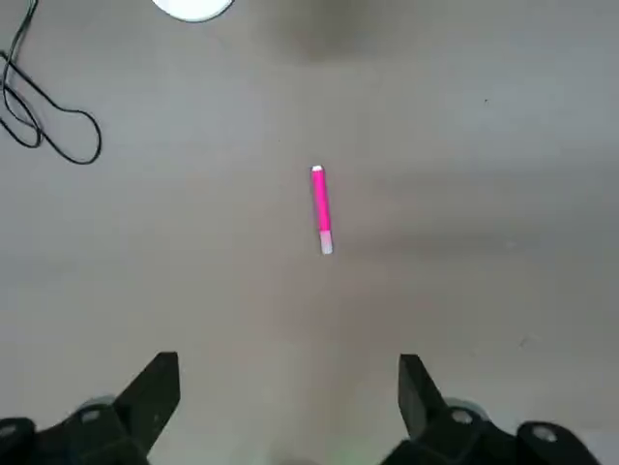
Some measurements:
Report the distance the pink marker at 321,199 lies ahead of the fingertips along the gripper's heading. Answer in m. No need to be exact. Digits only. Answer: 0.41
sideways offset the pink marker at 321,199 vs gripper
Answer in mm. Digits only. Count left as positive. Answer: -16
